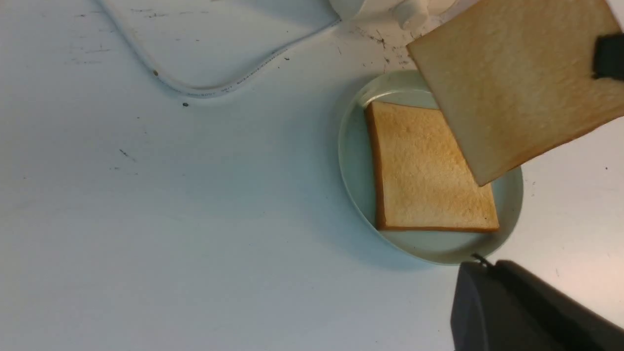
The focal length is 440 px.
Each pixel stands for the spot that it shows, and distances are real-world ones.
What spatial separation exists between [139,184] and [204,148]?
0.056 m

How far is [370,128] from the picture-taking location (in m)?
0.395

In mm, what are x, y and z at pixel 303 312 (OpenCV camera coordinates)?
(-7, 103, 332)

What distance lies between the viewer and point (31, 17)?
34.5 cm

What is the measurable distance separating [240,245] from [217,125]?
101mm

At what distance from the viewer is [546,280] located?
1.362ft

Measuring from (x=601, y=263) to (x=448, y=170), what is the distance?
8.00 inches

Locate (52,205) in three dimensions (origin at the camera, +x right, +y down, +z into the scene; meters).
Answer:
(-0.176, 0.020, 0.305)

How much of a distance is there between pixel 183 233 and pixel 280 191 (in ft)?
0.270

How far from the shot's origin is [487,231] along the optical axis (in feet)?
1.278

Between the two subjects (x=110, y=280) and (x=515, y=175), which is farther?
(x=515, y=175)

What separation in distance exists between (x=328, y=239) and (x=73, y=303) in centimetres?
18.5

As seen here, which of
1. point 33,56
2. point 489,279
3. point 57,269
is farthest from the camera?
point 33,56

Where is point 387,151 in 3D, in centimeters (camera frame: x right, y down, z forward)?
(6.5, -2.0, 38.3)

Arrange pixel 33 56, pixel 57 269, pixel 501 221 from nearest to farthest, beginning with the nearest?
pixel 57 269 → pixel 33 56 → pixel 501 221

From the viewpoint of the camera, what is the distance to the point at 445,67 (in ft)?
1.154

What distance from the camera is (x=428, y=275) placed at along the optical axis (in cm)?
37.7

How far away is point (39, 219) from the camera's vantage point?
0.299 metres

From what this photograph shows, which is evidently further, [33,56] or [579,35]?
[33,56]

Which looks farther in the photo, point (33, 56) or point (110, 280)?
point (33, 56)

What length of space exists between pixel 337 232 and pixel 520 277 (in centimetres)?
26.2

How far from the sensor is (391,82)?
422 mm

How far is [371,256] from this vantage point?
1.201ft
